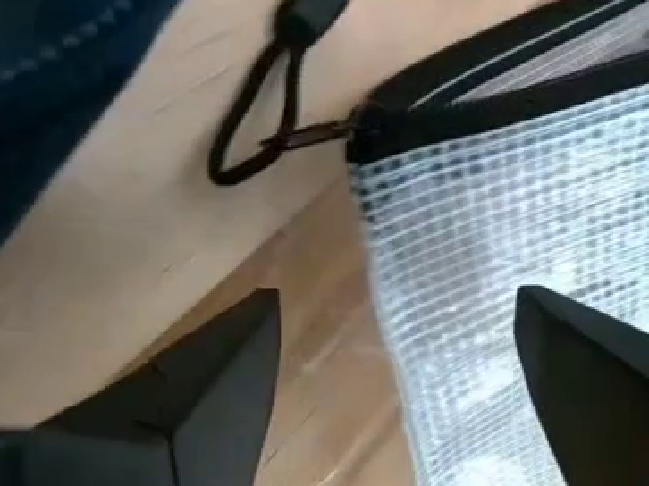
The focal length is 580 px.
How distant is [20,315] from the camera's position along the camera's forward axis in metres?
0.104

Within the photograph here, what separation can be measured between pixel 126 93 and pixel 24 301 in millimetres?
42

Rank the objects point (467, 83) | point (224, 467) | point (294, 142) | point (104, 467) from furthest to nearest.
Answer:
point (467, 83) → point (294, 142) → point (224, 467) → point (104, 467)

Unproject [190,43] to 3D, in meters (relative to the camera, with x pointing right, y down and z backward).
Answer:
(-0.027, -0.040, -0.117)

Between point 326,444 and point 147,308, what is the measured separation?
53 millimetres

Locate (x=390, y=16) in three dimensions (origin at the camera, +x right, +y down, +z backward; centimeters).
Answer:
(1.7, -5.6, -14.1)

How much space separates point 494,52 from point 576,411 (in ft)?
0.350

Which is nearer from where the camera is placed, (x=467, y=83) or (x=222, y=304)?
(x=222, y=304)

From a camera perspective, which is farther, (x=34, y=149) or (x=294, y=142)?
(x=294, y=142)

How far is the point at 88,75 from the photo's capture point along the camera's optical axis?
10.6 cm

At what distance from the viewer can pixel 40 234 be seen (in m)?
0.105

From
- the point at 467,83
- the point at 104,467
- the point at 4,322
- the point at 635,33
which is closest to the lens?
the point at 104,467

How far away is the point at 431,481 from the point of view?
0.146m

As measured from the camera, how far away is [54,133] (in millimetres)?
105

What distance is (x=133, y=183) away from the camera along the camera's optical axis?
113mm

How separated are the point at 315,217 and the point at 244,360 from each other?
58 millimetres

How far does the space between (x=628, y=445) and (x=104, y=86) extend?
0.338 feet

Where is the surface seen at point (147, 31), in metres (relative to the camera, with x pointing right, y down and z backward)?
(-0.034, -0.041, -0.111)

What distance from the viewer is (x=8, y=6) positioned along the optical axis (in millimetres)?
100

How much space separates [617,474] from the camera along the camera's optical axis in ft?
0.242

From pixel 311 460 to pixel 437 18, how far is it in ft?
0.374

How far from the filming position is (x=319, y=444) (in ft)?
0.443

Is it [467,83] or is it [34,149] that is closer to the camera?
[34,149]
